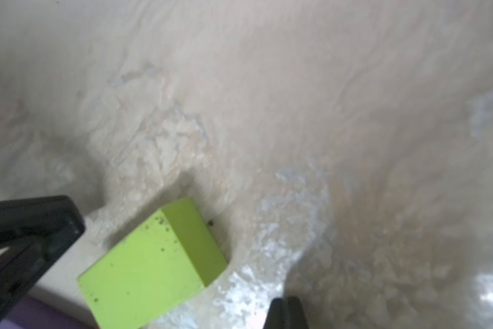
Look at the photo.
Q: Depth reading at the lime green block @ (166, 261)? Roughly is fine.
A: 98 mm
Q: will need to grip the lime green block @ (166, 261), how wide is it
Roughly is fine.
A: 29 mm
